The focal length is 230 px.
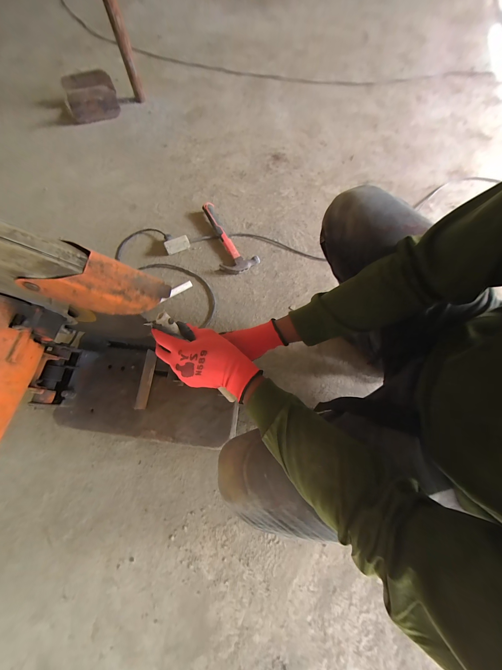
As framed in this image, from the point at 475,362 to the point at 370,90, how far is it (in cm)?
170.9

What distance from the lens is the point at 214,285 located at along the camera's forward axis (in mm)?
771

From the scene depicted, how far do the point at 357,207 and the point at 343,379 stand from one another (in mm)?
484

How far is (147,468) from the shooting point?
598 mm

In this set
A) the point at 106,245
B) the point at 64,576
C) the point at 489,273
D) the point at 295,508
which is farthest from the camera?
the point at 106,245

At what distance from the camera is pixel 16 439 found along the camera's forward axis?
0.61 meters

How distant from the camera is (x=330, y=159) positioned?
1017 millimetres

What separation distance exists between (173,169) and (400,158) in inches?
40.37

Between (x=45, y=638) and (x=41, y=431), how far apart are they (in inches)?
17.17

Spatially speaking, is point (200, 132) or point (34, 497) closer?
point (34, 497)

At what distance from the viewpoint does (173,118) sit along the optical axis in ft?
3.63

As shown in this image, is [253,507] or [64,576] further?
[64,576]

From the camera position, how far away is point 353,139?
1.06 m

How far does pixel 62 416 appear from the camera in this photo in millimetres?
559

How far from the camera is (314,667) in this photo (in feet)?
1.61

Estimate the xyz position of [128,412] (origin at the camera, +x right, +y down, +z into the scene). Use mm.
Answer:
(-310, 194, 570)

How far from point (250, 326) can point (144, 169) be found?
2.956ft

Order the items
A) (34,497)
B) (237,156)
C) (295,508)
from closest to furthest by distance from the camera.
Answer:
(295,508) → (34,497) → (237,156)

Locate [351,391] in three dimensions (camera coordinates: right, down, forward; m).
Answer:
(0.298, 0.168, 0.671)

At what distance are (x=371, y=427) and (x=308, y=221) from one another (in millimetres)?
783

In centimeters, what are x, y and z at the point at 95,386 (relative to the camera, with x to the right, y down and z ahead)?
(-40.5, 13.3, 58.8)

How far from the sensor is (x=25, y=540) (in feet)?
1.81
